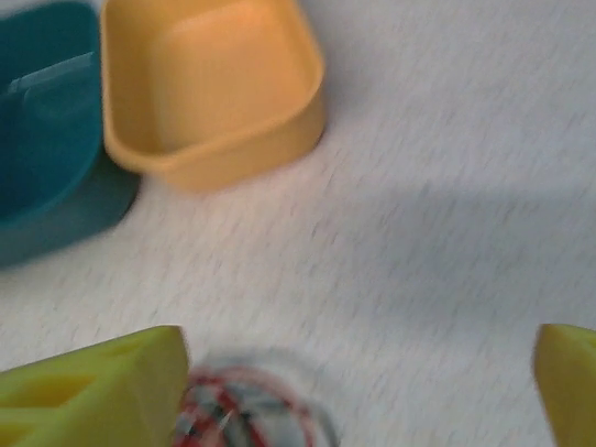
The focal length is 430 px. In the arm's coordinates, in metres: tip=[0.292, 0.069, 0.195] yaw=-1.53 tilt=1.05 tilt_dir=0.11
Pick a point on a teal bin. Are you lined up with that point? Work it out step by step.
Teal bin: pixel (64, 193)
Spot straight below the gripper: (397, 424)
Gap right in the image ≈ -0.206 m
Gap up in the image ≈ 0.129 m
Image right, in the arm's axes = (cos(yaw), sin(yaw)) = (cos(-1.53), sin(-1.53)) = (0.041, -0.999)
Image up, in the arm's axes = (-sin(yaw), cos(yaw)) = (0.999, 0.041)
Move = gap right · image right + gap up · image up = -0.206 · (0.041, -0.999) + 0.129 · (0.999, 0.041) = (0.120, 0.211) m
New position = tip + move = (0.292, 0.069) + (0.120, 0.211) = (0.412, 0.280) m
Length of the move = √(0.120² + 0.211²) = 0.243 m
Lined up (within 0.02 m)? 0.243 ≥ 0.02, so no
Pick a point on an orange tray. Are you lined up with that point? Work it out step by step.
Orange tray: pixel (213, 66)
Spot straight below the gripper: (397, 424)
Gap right in the image ≈ -0.159 m
Gap up in the image ≈ 0.304 m
Image right, in the arm's axes = (cos(yaw), sin(yaw)) = (cos(-1.53), sin(-1.53)) = (0.041, -0.999)
Image up, in the arm's axes = (-sin(yaw), cos(yaw)) = (0.999, 0.041)
Move = gap right · image right + gap up · image up = -0.159 · (0.041, -0.999) + 0.304 · (0.999, 0.041) = (0.297, 0.171) m
New position = tip + move = (0.292, 0.069) + (0.297, 0.171) = (0.589, 0.240) m
Length of the move = √(0.297² + 0.171²) = 0.343 m
Lined up (within 0.02 m)? 0.343 ≥ 0.02, so no
